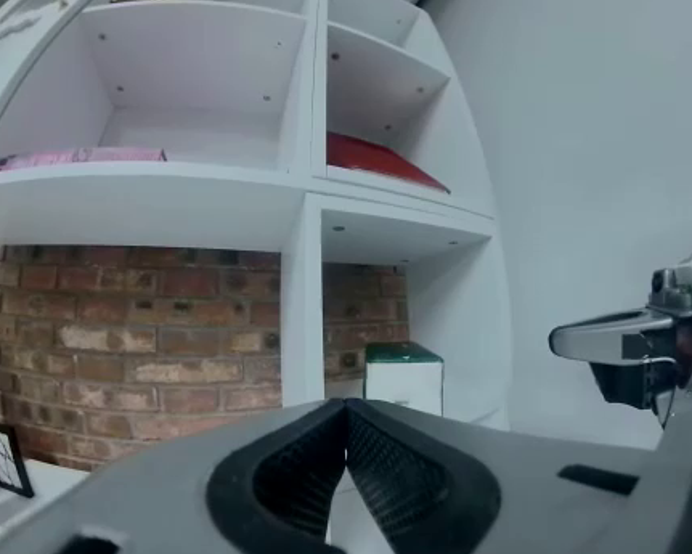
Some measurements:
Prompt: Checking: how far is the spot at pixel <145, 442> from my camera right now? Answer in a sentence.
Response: The scene depth at the spot at pixel <145, 442> is 34.4 centimetres.

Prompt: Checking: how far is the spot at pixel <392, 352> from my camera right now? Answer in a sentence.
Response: The scene depth at the spot at pixel <392, 352> is 28.2 centimetres.

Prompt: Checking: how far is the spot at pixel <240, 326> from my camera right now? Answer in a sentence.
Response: The scene depth at the spot at pixel <240, 326> is 45.9 centimetres.

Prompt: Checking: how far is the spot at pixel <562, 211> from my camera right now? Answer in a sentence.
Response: The scene depth at the spot at pixel <562, 211> is 49.1 centimetres.

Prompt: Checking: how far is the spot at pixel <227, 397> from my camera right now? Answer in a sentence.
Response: The scene depth at the spot at pixel <227, 397> is 42.7 centimetres.

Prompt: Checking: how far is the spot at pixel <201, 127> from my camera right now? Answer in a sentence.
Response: The scene depth at the spot at pixel <201, 127> is 42.1 centimetres.

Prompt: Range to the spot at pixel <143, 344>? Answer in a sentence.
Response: The depth of the spot at pixel <143, 344> is 38.0 centimetres.

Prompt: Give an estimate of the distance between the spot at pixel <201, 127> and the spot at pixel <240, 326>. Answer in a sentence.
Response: Measured in 3D, the distance from the spot at pixel <201, 127> to the spot at pixel <240, 326> is 42.9 centimetres.

